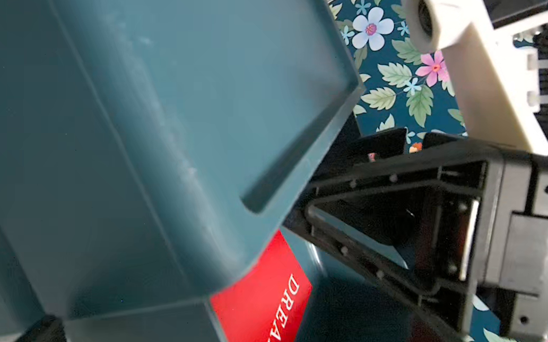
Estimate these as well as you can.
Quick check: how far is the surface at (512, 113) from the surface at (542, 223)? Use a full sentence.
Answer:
A straight line from the surface at (512, 113) to the surface at (542, 223) would be 51 millimeters long.
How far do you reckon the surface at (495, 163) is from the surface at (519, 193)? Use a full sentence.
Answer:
The surface at (495, 163) and the surface at (519, 193) are 13 millimeters apart.
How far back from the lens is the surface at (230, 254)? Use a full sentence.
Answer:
Along the camera's viewing axis, the surface at (230, 254) is 76 millimeters out.
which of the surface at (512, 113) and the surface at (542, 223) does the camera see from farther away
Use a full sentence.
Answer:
From the camera's viewpoint, the farther of the surface at (512, 113) and the surface at (542, 223) is the surface at (512, 113).
